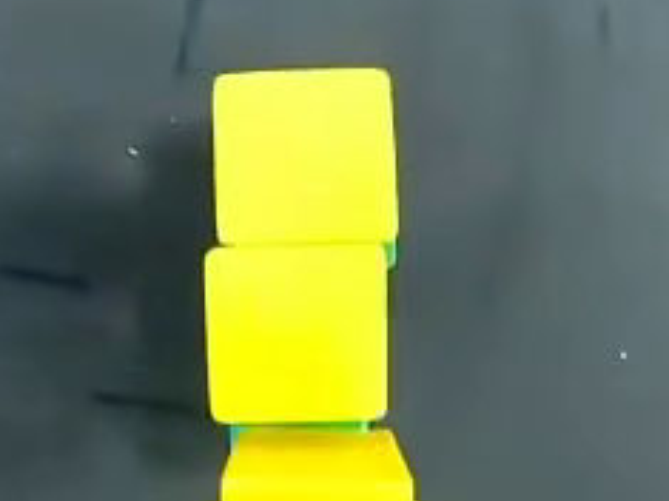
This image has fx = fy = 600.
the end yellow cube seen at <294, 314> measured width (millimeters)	29
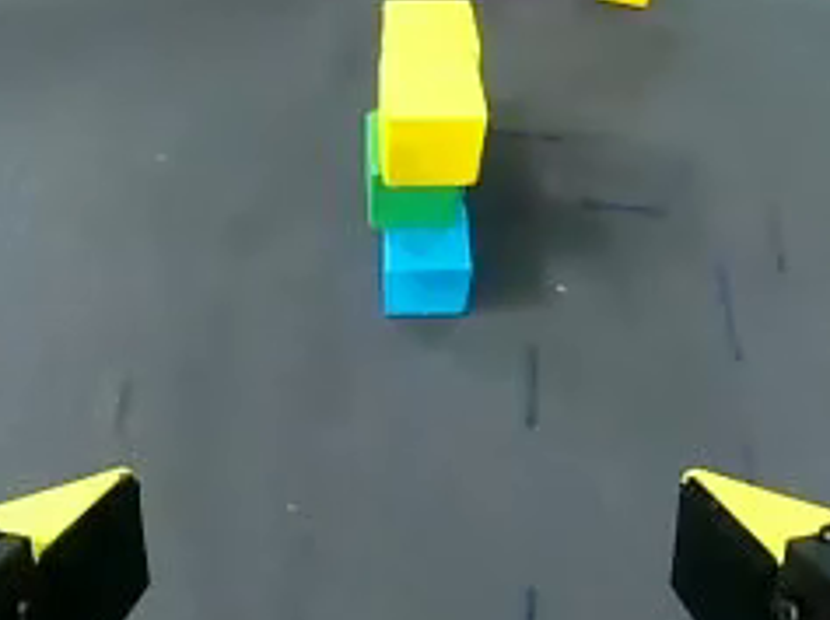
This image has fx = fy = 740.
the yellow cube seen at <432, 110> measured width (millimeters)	30
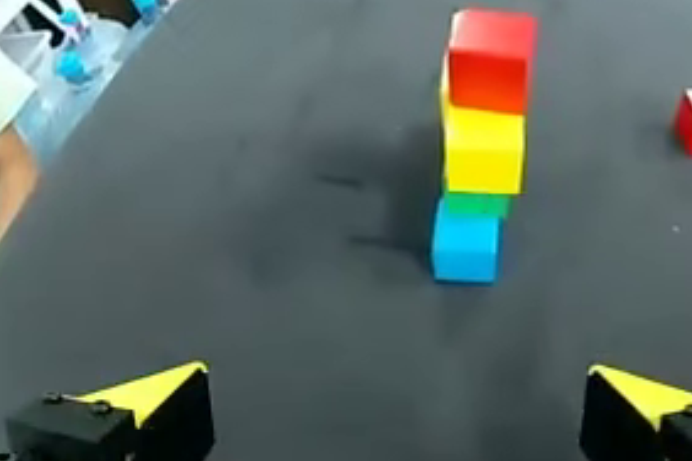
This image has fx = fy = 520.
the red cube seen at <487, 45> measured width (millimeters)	32
